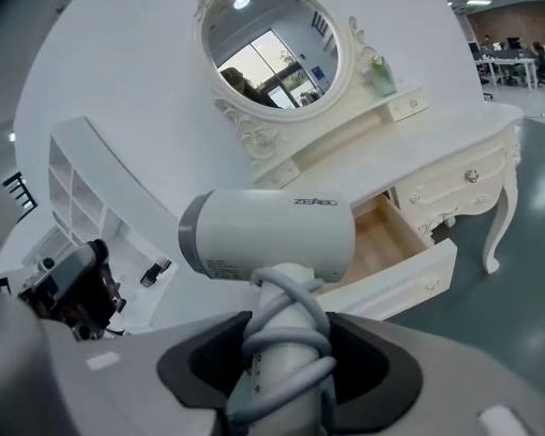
Query: camera to the drawer located at (384,239) distance pls
Use cm. Round it. Leave out the unit.
Result: 32
Query: Estimate the distance that separates pixel (230,261) and pixel (303,133). Use cm. Round it. Leave out the unit.
Result: 61
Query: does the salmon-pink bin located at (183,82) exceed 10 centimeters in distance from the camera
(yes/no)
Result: Not visible.
Query: Checking: how far is pixel (393,134) from my camera right now? Use cm. Round it. Leave out the unit.
Result: 38
